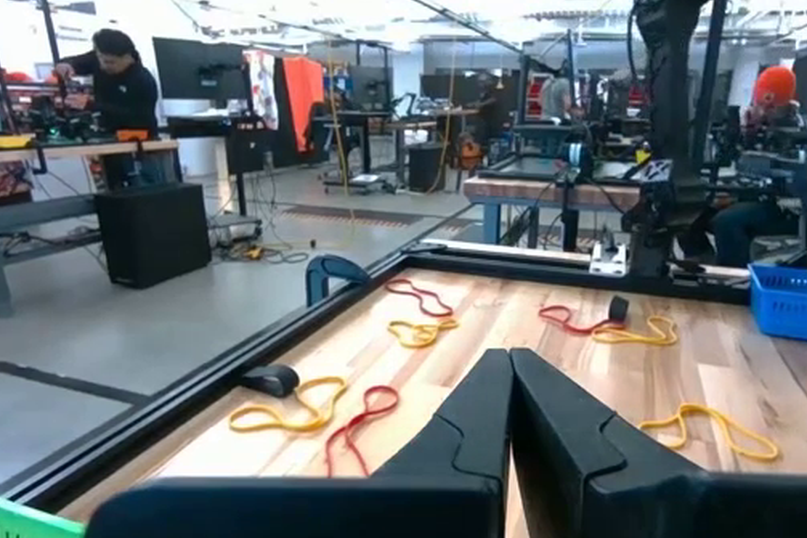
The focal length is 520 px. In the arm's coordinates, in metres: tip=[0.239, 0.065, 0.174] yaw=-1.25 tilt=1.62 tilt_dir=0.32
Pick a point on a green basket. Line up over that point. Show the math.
Green basket: pixel (4, 535)
Where the gripper would land: below the image
Gap right in the image ≈ -0.232 m
Gap up in the image ≈ 0.102 m
Image right, in the arm's axes = (cos(yaw), sin(yaw)) = (cos(-1.25), sin(-1.25)) = (0.315, -0.949)
Image up, in the arm's axes = (-sin(yaw), cos(yaw)) = (0.949, 0.315)
Move = gap right × image right + gap up × image up = -0.232 × (0.315, -0.949) + 0.102 × (0.949, 0.315) = (0.024, 0.252) m
Goal = tip + move = (0.239, 0.065) + (0.024, 0.252) = (0.263, 0.317) m
Length of the move = √(0.024² + 0.252²) = 0.253 m
Lined up already (within 0.02 m)? 0.253 ≥ 0.02, so no
